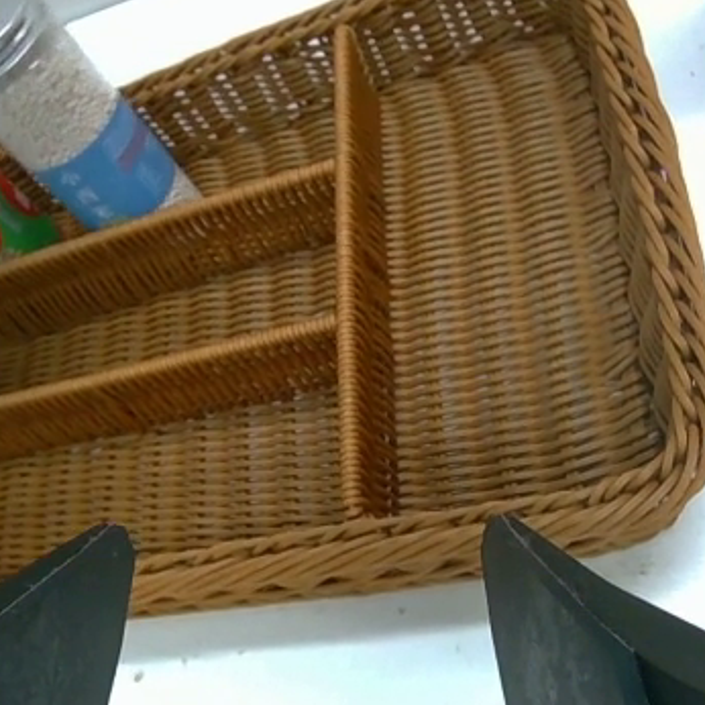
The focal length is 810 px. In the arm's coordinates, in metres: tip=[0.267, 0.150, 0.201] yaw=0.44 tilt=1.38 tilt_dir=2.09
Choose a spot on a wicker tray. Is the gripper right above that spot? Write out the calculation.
Wicker tray: at (424, 316)
Going straight down, the gripper lands at: (528, 695)
Error right in the image ~ -0.021 m
Error up in the image ~ 0.167 m
Image right, in the arm's axes = (cos(yaw), sin(yaw)) = (cos(0.44), sin(0.44)) = (0.905, 0.426)
Image up, in the arm's axes = (-sin(yaw), cos(yaw)) = (-0.426, 0.905)
Move = error right * image right + error up * image up = -0.021 * (0.905, 0.426) + 0.167 * (-0.426, 0.905) = (-0.090, 0.142) m
Target = tip + move = (0.267, 0.150) + (-0.090, 0.142) = (0.177, 0.292) m
Distance to move = sqrt((-0.090)**2 + 0.142**2) = 0.168 m
Lined up (within 0.02 m)? 0.168 >= 0.02, so no
